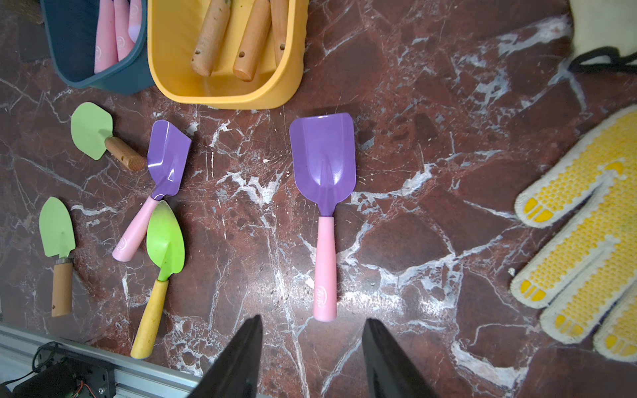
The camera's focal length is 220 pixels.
Suppose another picture is butted against this photo's right edge. Is the green shovel near (164, 239) nearer that shared border than the opposite edge? Answer in JSON.
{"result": "no"}
Would lifting the yellow handle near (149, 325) straight up in the picture leave it on the left side of the image? Answer in JSON.
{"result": "yes"}
